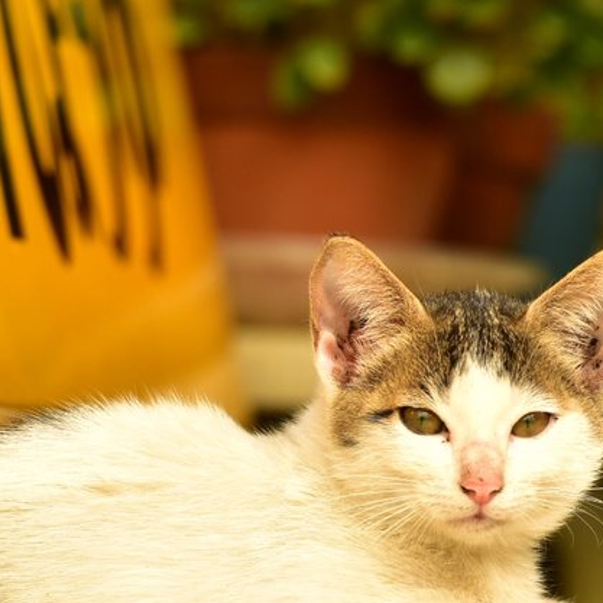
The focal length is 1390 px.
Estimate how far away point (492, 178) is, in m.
2.445
